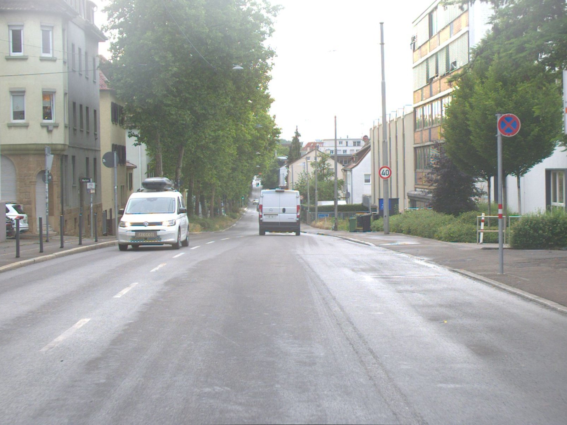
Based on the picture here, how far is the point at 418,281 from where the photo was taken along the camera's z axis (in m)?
21.7

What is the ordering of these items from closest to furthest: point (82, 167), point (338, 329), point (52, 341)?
point (52, 341)
point (338, 329)
point (82, 167)

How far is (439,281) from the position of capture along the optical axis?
70.9 ft

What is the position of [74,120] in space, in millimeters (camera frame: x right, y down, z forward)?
(-10397, -4538, 60590)

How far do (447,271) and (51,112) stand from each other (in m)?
37.7

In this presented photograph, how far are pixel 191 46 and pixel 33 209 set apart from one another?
438 inches

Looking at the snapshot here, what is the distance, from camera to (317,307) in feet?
54.2

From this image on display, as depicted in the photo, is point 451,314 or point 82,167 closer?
point 451,314

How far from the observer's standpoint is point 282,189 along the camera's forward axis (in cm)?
5863

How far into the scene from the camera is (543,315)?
15880 millimetres

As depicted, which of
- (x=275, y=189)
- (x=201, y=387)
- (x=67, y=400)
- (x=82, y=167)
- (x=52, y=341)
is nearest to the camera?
(x=67, y=400)

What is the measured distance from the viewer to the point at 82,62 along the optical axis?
6574 centimetres

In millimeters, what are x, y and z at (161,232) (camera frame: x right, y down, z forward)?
(-3599, 570, 35742)

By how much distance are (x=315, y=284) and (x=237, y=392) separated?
434 inches

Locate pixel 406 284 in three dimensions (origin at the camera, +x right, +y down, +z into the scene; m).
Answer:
(2.12, 1.24, 20.82)

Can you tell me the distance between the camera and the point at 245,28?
61.3 m

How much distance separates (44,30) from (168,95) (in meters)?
6.78

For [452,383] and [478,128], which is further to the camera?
[478,128]

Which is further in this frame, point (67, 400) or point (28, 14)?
point (28, 14)

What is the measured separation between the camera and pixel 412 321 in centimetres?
1470

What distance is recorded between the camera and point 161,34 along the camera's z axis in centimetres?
5798

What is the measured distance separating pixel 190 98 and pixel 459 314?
149ft

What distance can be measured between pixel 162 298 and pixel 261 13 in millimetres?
47162
